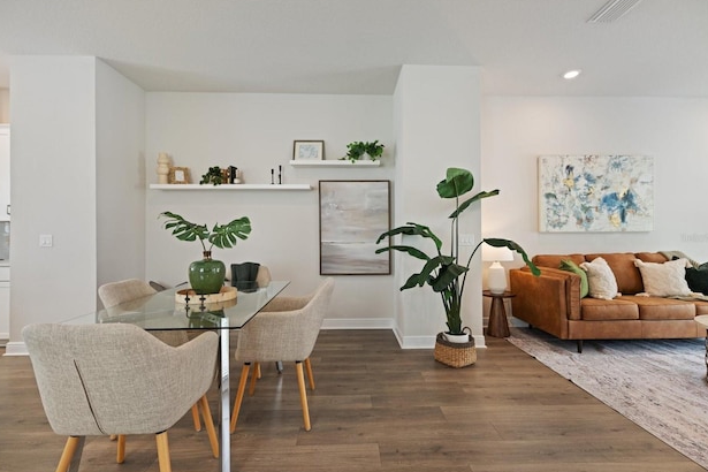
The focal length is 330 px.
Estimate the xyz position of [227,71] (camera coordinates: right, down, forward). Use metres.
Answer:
(-1.39, -1.80, 3.70)

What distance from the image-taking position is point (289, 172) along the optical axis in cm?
427

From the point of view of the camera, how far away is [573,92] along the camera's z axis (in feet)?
14.0

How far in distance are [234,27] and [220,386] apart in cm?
286

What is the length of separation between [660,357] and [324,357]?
10.7 ft

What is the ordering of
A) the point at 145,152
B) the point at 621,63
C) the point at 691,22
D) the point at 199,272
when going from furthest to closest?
the point at 145,152 → the point at 621,63 → the point at 691,22 → the point at 199,272

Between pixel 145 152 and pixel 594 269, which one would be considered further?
pixel 145 152

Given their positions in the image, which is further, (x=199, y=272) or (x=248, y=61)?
(x=248, y=61)

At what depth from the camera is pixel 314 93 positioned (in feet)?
14.0

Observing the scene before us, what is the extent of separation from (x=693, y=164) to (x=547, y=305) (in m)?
3.15

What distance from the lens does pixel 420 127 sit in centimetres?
353

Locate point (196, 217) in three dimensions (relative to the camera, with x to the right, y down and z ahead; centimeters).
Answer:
(-198, -24, 421)

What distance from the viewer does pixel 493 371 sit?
2.93 metres

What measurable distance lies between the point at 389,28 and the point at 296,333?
264cm

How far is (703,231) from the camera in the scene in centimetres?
440

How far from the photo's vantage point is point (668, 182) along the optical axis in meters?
4.42

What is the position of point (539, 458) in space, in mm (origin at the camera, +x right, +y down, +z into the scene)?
(992, 1191, 1779)

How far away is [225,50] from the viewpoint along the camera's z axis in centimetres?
326

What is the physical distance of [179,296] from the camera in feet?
6.90

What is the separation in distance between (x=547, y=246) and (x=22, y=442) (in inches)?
204

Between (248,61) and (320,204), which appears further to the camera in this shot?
(320,204)

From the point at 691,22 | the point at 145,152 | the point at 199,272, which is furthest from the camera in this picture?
the point at 145,152

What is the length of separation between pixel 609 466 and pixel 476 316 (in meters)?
1.89
